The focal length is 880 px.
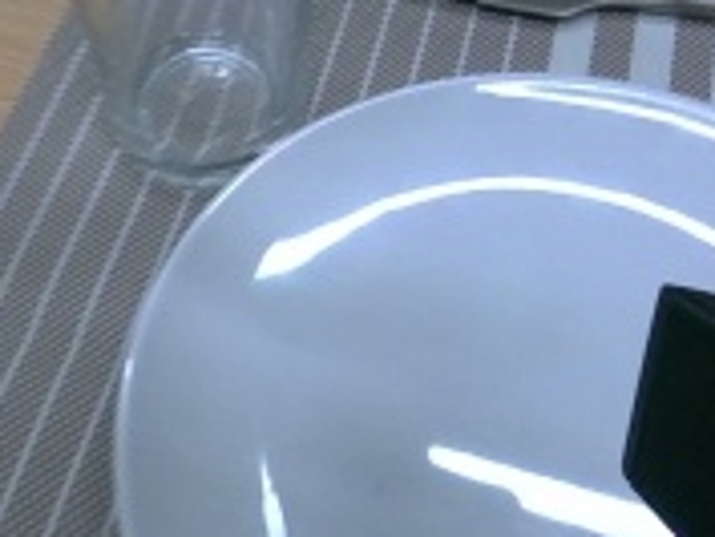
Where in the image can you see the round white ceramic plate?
[624, 413]

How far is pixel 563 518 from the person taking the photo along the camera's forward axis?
0.681 feet

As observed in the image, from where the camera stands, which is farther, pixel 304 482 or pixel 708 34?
pixel 708 34

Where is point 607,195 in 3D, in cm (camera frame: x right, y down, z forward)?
(6.4, -1.9, 25.0)

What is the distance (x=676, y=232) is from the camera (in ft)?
0.813

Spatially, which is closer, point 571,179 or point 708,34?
point 571,179

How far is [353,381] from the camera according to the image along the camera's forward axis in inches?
8.59

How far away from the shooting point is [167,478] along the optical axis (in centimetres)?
19.1

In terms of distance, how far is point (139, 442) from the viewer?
19.1 centimetres

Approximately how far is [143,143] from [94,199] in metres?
0.023

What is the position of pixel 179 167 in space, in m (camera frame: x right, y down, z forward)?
(-0.050, -0.028, 0.241)

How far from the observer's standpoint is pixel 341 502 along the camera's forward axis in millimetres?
203

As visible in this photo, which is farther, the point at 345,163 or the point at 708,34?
the point at 708,34

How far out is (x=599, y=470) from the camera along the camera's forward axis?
21.4 centimetres

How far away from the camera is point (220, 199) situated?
223mm

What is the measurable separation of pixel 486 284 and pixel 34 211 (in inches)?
4.91

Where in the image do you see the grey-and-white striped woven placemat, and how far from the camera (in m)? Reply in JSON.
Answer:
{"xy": [18, 413], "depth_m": 0.208}

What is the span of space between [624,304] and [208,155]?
0.371 ft

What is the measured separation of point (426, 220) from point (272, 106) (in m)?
0.050
